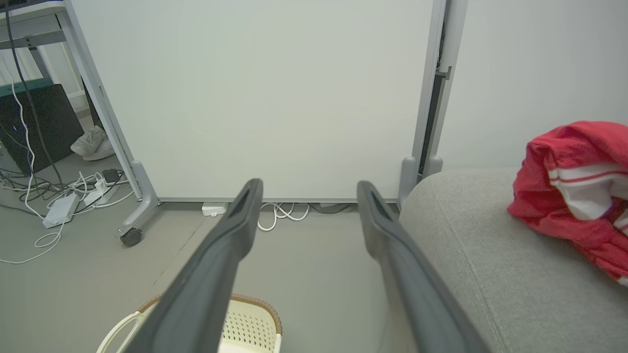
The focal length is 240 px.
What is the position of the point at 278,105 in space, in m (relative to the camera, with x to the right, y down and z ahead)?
(-0.100, -0.203, 0.707)

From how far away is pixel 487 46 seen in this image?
57.1cm

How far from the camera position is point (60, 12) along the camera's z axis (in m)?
0.643

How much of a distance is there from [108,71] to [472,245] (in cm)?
100.2

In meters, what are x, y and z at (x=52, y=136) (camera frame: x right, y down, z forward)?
(-1.800, -0.262, 1.566)

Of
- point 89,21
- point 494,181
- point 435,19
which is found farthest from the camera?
point 89,21

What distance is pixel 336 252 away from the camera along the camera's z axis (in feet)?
2.452

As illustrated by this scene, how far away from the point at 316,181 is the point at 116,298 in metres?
0.679

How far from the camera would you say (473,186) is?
0.398 m

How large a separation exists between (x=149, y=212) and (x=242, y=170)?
0.467 meters

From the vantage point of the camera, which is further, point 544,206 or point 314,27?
point 314,27

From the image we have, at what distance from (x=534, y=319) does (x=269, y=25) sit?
28.39 inches

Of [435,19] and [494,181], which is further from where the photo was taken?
[435,19]

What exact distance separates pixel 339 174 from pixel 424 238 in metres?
0.447

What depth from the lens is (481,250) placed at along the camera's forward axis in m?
0.289

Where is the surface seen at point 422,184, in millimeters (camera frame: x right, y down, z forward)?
(224, 20, 483)

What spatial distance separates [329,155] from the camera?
77.3 cm

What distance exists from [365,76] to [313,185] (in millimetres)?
388

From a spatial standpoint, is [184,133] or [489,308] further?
[184,133]

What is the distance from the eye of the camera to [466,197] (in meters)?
0.376

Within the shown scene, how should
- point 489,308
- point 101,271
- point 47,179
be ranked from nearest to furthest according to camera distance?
point 489,308, point 101,271, point 47,179

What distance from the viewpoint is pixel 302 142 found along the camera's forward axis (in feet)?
2.490

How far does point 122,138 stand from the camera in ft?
2.688
